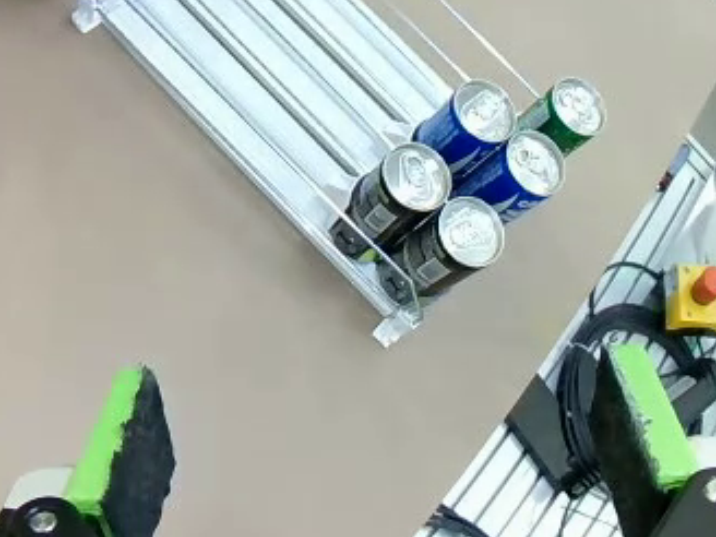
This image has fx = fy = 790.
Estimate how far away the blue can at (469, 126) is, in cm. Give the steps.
True span: about 4.7 cm
Endpoints: (447, 102), (492, 150)
Apparent span = sqrt((492 - 447)^2 + (150 - 102)^2) = 66 px
Distance = focal length * true span / apparent span = 790 * 4.7 / 66 = 56.3 cm
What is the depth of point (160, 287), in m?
0.58
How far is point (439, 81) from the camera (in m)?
0.74
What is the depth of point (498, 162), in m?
0.56
